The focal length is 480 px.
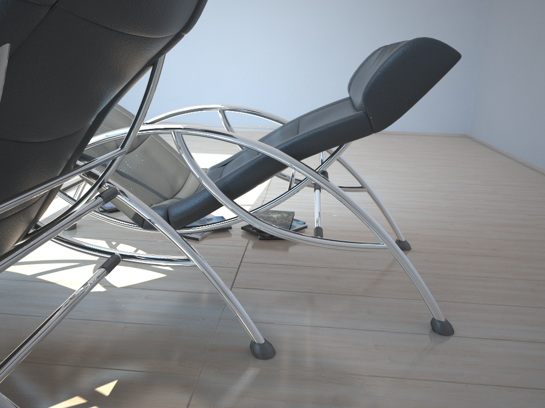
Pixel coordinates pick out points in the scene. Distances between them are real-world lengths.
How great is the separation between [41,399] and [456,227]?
2.22m

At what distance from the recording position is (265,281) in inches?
77.4

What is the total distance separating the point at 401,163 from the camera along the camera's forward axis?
14.4ft

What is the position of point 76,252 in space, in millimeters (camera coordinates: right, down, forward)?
(-906, 222, 2197)

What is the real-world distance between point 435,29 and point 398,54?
16.4 ft

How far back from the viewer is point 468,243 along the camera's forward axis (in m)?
2.45

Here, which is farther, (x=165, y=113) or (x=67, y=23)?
(x=165, y=113)

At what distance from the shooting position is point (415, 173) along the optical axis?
4.02 meters

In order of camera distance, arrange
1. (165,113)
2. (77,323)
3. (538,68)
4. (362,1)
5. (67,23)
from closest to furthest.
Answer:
(67,23), (77,323), (165,113), (538,68), (362,1)

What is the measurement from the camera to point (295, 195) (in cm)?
323

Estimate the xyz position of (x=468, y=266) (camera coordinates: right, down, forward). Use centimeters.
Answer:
(89, 29, 217)

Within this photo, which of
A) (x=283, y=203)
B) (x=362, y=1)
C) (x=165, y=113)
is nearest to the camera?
(x=165, y=113)

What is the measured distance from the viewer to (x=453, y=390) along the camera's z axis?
1.34 metres

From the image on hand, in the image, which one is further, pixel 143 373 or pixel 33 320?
pixel 33 320

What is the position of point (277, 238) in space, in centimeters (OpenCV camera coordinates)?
(2, 17, 242)

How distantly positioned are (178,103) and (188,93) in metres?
0.19

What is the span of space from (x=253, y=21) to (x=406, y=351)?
17.4 ft

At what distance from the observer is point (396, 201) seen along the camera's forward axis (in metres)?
3.17

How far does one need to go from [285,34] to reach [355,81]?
4.30m

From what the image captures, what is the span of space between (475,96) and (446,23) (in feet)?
3.18

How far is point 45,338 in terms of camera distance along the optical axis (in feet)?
4.99

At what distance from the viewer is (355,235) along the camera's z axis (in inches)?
98.9

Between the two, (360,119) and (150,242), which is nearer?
(360,119)
